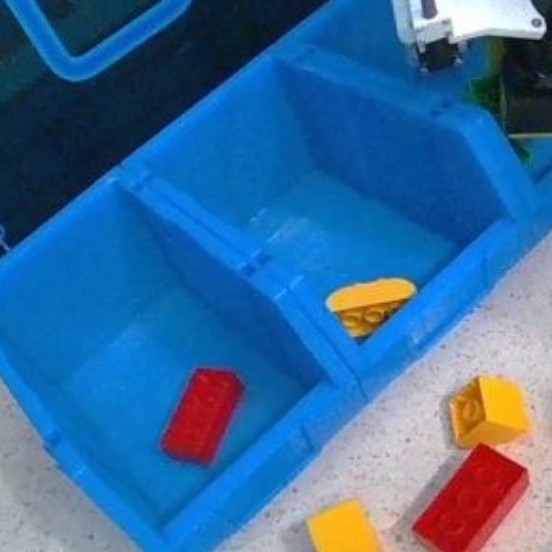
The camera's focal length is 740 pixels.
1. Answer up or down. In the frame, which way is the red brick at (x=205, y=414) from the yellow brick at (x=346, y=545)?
up
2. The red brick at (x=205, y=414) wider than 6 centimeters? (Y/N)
N.
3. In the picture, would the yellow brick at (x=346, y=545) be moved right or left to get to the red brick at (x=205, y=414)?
left
